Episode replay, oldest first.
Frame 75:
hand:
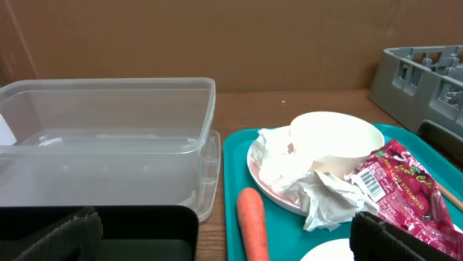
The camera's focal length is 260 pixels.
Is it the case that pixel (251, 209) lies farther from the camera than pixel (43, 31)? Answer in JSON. {"answer": false}
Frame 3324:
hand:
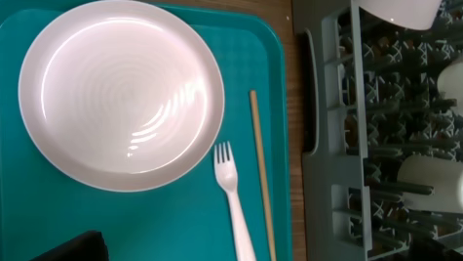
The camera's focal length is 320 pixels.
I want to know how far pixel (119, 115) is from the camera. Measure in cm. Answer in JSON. {"answer_cm": 32.9}
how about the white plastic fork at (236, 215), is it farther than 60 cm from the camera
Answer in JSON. {"answer": false}
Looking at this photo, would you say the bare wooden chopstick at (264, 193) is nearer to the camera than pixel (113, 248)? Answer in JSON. {"answer": false}
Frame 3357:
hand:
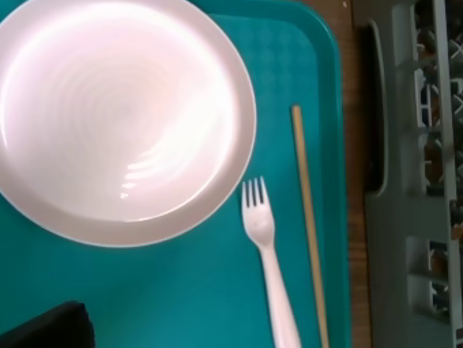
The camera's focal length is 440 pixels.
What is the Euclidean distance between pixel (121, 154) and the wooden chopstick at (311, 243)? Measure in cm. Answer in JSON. {"answer_cm": 16.8}
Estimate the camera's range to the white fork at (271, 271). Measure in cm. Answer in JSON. {"answer_cm": 35.9}
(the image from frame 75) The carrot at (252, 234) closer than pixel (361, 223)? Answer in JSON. {"answer": false}
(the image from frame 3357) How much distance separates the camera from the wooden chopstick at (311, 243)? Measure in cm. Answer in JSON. {"answer_cm": 37.5}
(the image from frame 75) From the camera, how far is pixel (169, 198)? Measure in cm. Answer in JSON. {"answer_cm": 30.9}
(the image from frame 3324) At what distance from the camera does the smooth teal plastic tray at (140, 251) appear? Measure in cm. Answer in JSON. {"answer_cm": 33.4}
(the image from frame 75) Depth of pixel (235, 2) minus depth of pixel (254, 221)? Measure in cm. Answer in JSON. {"answer_cm": 25.2}
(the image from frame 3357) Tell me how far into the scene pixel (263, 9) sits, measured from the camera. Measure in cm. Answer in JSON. {"answer_cm": 36.3}
